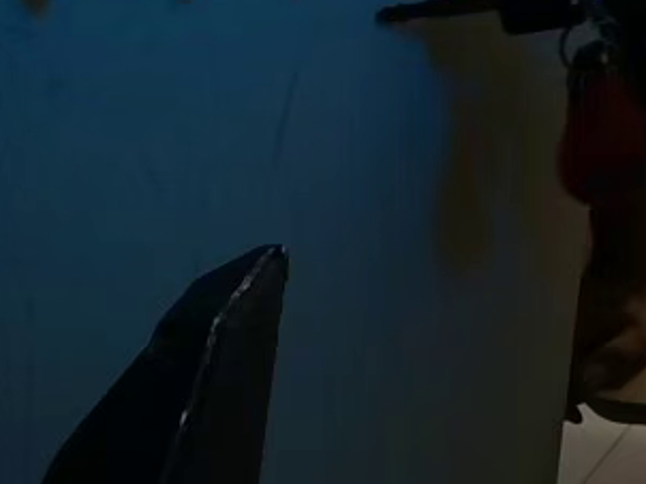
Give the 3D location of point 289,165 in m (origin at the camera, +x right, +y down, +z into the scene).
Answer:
(-0.010, -0.025, 0.281)

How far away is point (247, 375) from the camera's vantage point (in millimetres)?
94

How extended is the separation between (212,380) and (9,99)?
14.0cm

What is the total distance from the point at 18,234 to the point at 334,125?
0.114 meters

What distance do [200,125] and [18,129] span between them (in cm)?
5.4

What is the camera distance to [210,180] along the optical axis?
256 millimetres

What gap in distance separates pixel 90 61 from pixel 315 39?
80mm

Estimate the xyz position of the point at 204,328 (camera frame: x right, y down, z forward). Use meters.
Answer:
(-0.011, 0.008, 0.087)

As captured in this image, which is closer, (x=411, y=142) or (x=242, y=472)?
(x=242, y=472)

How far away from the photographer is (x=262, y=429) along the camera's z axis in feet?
0.334

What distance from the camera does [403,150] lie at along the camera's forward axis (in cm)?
32.4

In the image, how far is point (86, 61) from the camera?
21.0cm

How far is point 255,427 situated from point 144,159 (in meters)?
0.150

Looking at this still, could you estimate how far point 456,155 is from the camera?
1.148ft

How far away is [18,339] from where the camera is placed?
22.5 cm

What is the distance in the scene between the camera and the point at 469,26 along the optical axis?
32.7cm

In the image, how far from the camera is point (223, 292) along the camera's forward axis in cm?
9.5

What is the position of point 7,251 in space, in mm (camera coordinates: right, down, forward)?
(-74, 2, 215)

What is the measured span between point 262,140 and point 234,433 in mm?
185
